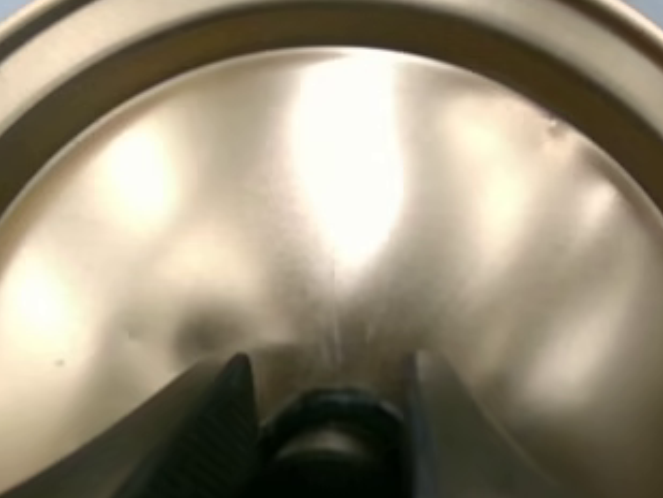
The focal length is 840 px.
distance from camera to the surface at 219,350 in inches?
5.8 inches.
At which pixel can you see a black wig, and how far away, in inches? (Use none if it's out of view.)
none
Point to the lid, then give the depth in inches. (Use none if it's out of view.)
359,134, 5.8 inches
